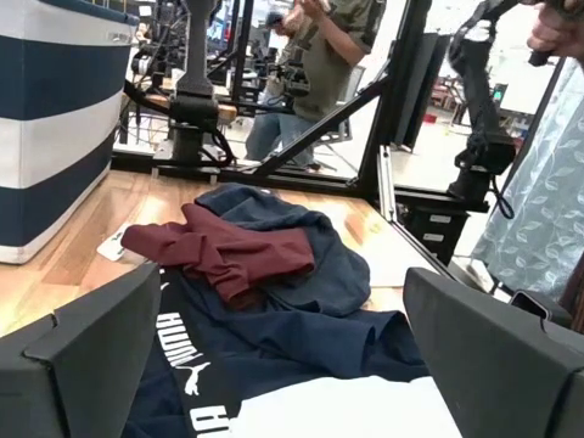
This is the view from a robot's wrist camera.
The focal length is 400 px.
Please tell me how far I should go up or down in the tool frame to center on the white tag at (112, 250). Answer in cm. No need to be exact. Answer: down: 15 cm
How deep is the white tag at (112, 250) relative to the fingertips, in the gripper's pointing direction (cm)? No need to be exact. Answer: 36 cm
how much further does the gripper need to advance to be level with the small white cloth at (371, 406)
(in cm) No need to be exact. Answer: 12 cm
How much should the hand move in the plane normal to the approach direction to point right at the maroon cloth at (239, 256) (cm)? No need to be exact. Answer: left: 2 cm and down: 13 cm
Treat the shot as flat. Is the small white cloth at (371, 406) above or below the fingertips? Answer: below
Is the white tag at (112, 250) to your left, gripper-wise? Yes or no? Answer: yes
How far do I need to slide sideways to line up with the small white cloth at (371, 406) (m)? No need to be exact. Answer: right: 0.08 m
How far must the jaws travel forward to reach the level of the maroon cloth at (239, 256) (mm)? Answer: 306 mm
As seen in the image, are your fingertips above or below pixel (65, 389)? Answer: above
